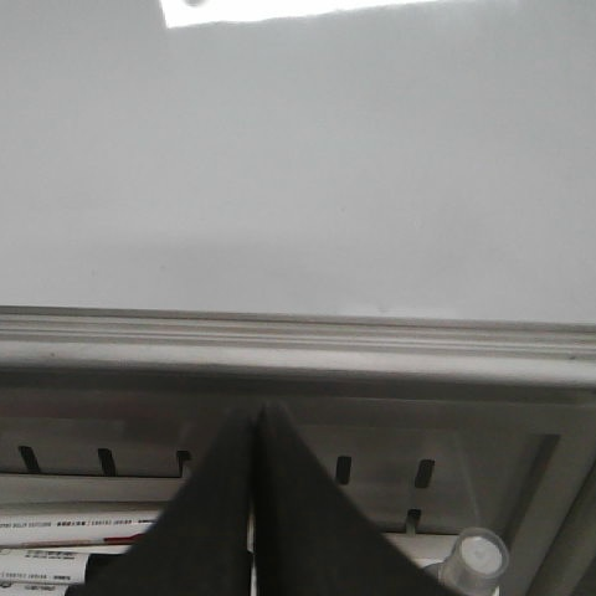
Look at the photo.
How far does the marker seen at (112, 527) sit to either side of the jaws, in centimeters? -> left: 7.3
Distance of the marker seen at (112, 527) from the lens, in centimeters? Leave out the unit. -> 30.5
What vertical offset, in the gripper frame, lies between the marker seen at (112, 527) and the gripper's approach axis, in centimeters? -> down: 14.9
